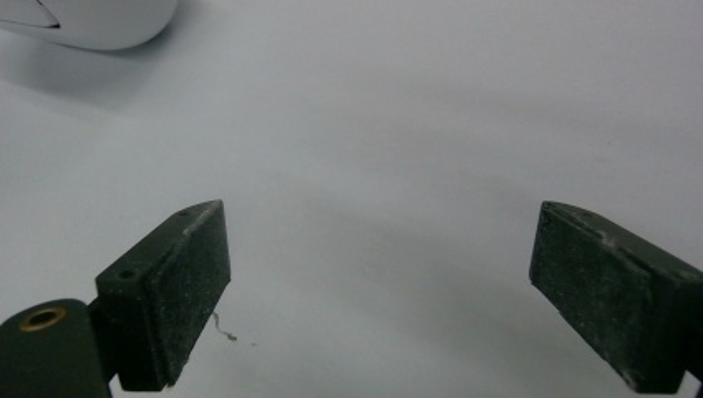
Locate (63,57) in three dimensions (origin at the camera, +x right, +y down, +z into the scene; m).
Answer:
(-0.183, -0.090, 0.228)

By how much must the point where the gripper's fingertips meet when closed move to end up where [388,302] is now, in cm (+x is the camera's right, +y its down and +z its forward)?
(0.5, 3.1, 1.6)

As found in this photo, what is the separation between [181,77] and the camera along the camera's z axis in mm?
199

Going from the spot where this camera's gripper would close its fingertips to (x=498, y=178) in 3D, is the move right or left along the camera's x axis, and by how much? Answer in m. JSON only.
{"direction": "right", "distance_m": 0.049}

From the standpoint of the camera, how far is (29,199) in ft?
0.59

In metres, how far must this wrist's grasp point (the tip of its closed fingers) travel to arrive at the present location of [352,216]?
0.03

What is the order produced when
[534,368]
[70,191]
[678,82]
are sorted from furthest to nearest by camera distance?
[70,191] > [678,82] > [534,368]

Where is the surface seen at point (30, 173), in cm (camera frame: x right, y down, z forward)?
(-16.9, -1.3, 18.9)

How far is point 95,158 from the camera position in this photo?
185 mm

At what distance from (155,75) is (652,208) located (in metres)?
0.24

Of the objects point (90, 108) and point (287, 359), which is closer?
point (287, 359)

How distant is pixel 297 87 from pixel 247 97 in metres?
0.03

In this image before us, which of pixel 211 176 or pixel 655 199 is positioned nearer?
pixel 655 199

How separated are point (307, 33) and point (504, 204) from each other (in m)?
0.14

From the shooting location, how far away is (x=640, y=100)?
0.14 metres

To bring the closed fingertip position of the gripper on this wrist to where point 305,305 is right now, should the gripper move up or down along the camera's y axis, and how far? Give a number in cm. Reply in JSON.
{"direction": "down", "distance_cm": 3.3}

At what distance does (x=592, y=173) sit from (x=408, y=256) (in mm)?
76

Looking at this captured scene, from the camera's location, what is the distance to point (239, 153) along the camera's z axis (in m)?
0.17

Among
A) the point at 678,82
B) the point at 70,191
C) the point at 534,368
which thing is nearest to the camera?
the point at 534,368

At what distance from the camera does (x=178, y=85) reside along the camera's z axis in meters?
0.20

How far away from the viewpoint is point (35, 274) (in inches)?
6.33

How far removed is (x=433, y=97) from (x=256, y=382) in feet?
0.45

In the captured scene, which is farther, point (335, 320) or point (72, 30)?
point (72, 30)

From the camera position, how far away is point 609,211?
12.8 centimetres

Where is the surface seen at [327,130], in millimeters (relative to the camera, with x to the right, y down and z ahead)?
(-11, -31, 165)

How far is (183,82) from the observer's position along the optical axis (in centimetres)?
19.7

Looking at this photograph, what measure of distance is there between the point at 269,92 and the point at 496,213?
4.80 inches
